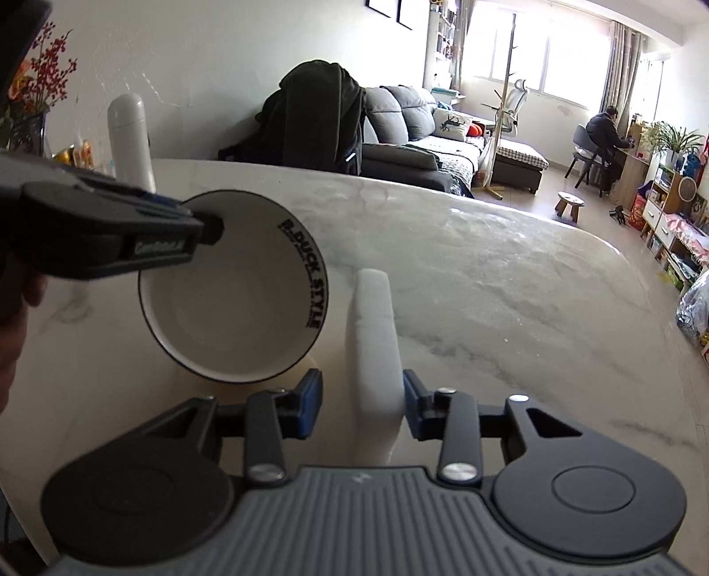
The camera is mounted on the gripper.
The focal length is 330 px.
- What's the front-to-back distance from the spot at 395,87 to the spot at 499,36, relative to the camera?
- about 0.87 meters
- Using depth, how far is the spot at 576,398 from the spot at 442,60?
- about 4.41 meters
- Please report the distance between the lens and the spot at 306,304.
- about 0.21 meters
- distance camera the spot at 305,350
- about 0.20 meters
